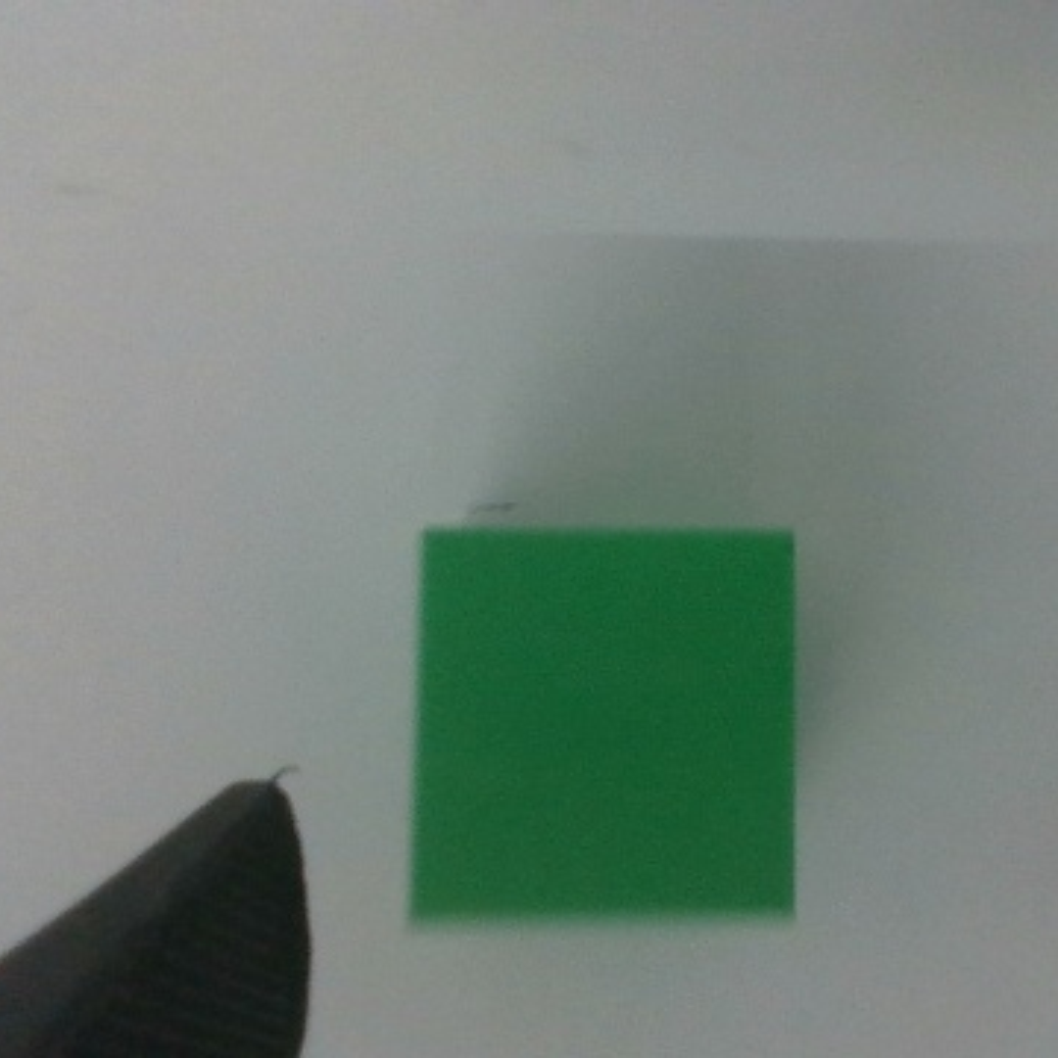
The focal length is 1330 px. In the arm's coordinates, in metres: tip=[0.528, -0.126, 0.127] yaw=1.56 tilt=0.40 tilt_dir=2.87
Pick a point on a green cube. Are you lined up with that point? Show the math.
Green cube: at (603, 724)
Going straight down, the gripper lands at: (654, 781)
Offset right in the picture ≈ -0.007 m
Offset up in the picture ≈ 0.007 m
Picture right, in the arm's axes = (cos(yaw), sin(yaw)) = (cos(1.56), sin(1.56)) = (0.011, 1.000)
Picture up, in the arm's axes = (-sin(yaw), cos(yaw)) = (-1.000, 0.011)
Move = offset right * picture right + offset up * picture up = -0.007 * (0.011, 1.000) + 0.007 * (-1.000, 0.011) = (-0.007, -0.007) m
New position = tip + move = (0.528, -0.126) + (-0.007, -0.007) = (0.521, -0.133) m
Distance to move = sqrt((-0.007)^2 + (-0.007)^2) = 0.010 m
Lined up (within 0.02 m)? 0.010 < 0.02, so yes
